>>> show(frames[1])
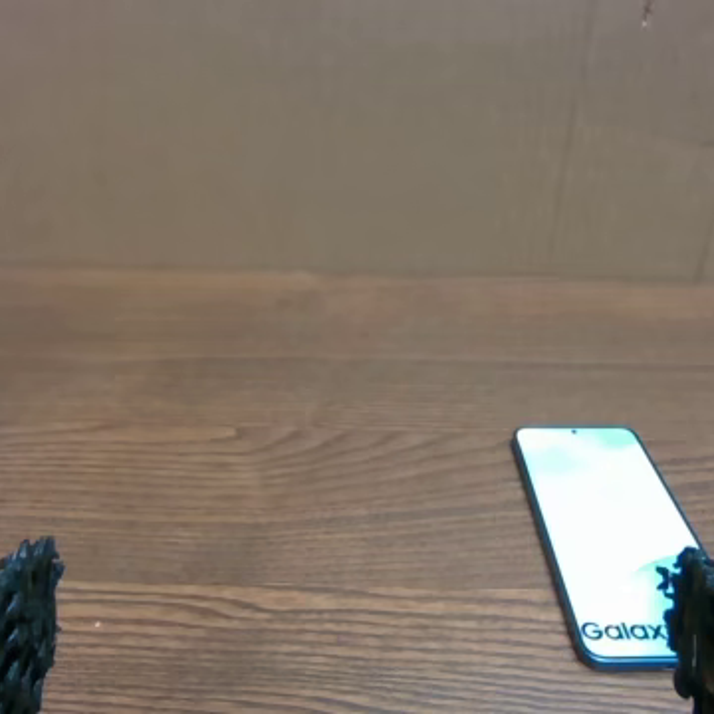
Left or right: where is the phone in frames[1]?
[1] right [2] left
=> [1] right
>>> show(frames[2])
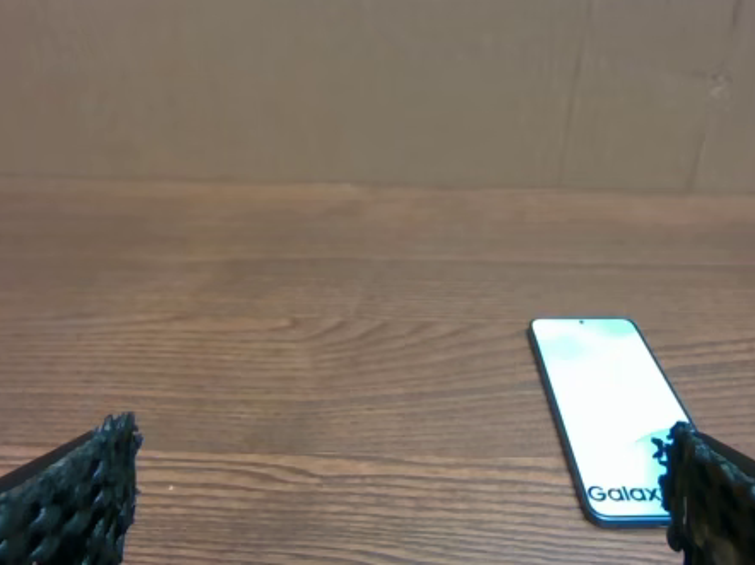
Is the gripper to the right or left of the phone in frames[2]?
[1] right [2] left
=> [2] left
